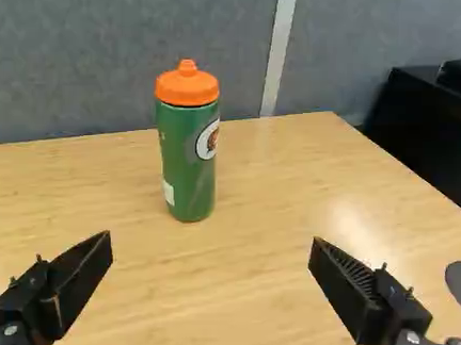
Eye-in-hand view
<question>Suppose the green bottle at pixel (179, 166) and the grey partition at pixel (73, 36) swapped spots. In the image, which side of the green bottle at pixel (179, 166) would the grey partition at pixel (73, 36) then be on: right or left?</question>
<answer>Right.</answer>
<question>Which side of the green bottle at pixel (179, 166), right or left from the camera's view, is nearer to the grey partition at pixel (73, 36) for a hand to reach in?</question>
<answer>Left.</answer>
